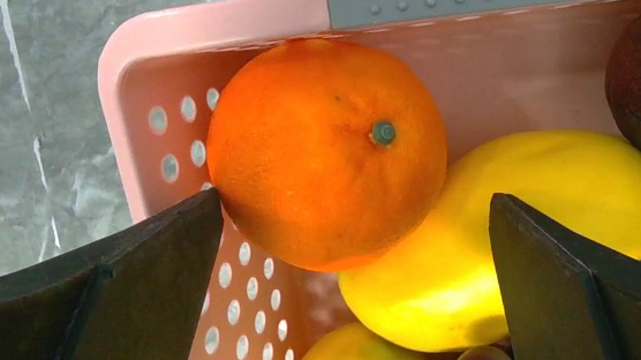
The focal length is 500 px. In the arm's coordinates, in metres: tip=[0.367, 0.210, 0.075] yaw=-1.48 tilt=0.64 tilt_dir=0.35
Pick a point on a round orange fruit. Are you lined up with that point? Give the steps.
Round orange fruit: at (327, 144)
Going straight down, the gripper lands at: (356, 202)
Error right in the image: about -0.004 m
Error up in the image: about 0.021 m
Image right, in the arm's axes = (cos(yaw), sin(yaw)) = (cos(-1.48), sin(-1.48)) = (0.091, -0.996)
Image up, in the arm's axes = (-sin(yaw), cos(yaw)) = (0.996, 0.091)
Move = error right * image right + error up * image up = -0.004 * (0.091, -0.996) + 0.021 * (0.996, 0.091) = (0.021, 0.006) m
Target = tip + move = (0.367, 0.210) + (0.021, 0.006) = (0.388, 0.216) m
Length of the move = sqrt(0.021^2 + 0.006^2) = 0.022 m
Lined up (within 0.02 m)? 0.022 >= 0.02, so no
